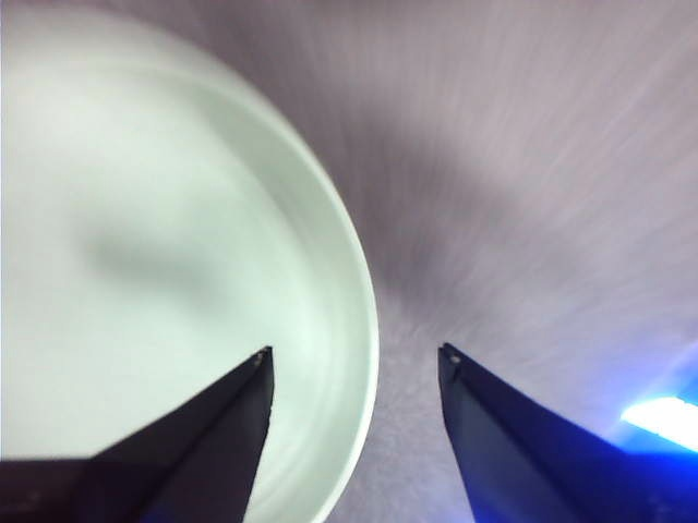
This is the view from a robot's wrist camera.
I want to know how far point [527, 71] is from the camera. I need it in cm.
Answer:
around 16.8 centimeters
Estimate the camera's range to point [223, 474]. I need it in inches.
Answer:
around 3.7 inches
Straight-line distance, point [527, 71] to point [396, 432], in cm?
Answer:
around 13.6 centimeters
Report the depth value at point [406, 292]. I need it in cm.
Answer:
around 17.9 centimeters
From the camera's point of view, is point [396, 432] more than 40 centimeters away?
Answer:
no
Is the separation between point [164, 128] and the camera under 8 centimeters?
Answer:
no
